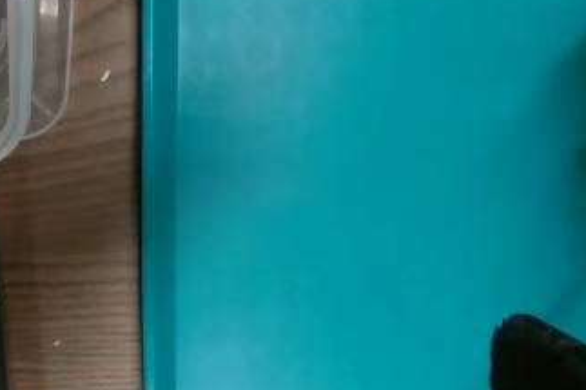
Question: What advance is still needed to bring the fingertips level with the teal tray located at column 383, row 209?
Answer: Looks like 7.1 inches.

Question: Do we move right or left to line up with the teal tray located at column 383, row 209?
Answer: Right, as far as I can tell.

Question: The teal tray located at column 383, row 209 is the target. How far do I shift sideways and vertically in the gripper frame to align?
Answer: Move 3.4 inches to the right and 3.8 inches down.

